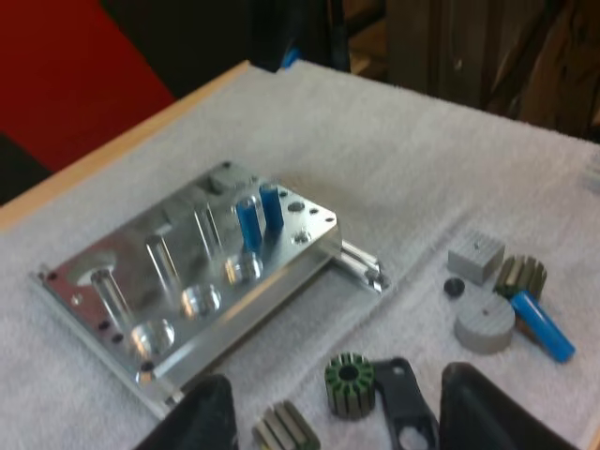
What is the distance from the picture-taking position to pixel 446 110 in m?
0.784

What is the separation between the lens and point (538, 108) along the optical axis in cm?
133.8

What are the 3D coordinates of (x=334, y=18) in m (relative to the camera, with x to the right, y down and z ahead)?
(0.051, -0.499, 1.315)

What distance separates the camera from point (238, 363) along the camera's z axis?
0.512 metres

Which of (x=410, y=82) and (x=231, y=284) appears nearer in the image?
(x=231, y=284)

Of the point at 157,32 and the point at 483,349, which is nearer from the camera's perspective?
the point at 483,349

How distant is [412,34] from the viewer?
1.658m

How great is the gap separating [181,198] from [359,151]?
24.7 centimetres

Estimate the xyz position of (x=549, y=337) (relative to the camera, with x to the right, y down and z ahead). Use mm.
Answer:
(196, 84, 475)

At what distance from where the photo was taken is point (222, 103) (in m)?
0.862

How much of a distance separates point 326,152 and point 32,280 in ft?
1.227

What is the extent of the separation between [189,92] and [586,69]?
3.206 ft

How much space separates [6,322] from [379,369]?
381 millimetres

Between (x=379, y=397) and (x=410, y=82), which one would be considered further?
(x=410, y=82)

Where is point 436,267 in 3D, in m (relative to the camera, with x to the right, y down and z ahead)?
(0.124, 0.032, 0.572)

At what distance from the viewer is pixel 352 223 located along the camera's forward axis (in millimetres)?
635

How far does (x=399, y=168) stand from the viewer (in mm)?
700

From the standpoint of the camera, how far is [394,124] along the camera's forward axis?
2.537 feet

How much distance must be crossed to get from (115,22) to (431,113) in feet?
2.174

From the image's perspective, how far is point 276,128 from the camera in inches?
31.29

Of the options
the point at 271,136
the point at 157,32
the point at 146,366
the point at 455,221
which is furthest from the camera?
the point at 157,32

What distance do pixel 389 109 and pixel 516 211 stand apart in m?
0.261

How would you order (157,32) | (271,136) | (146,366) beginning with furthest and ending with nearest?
(157,32) > (271,136) > (146,366)
